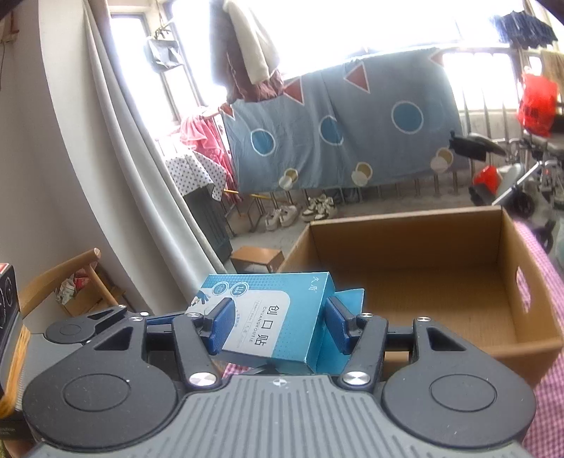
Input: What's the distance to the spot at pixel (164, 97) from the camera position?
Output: 1.97 m
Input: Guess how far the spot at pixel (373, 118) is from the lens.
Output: 1.45 m
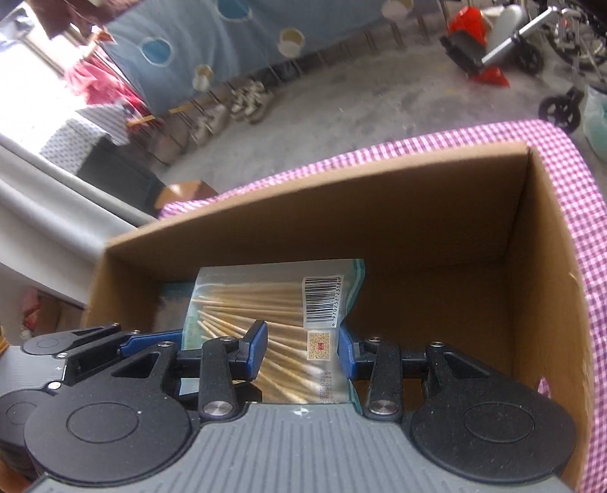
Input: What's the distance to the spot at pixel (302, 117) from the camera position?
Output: 1.15 m
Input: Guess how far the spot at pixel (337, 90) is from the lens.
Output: 1.12 m
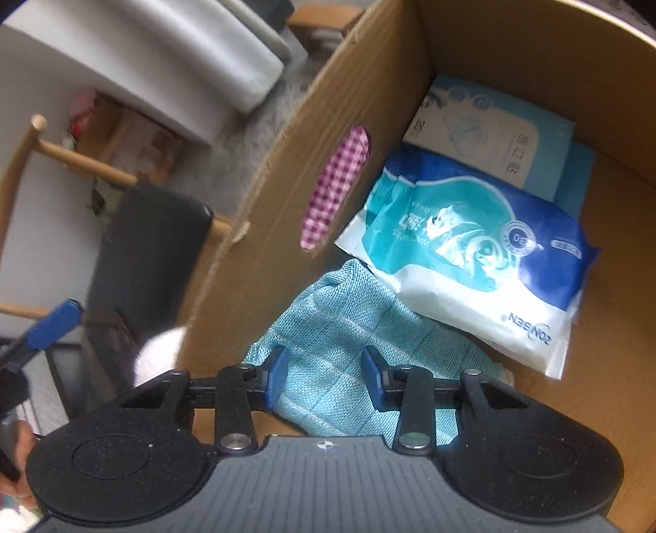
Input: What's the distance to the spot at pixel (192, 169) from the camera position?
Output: 1.04 m
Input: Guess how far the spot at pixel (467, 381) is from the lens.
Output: 0.08 m
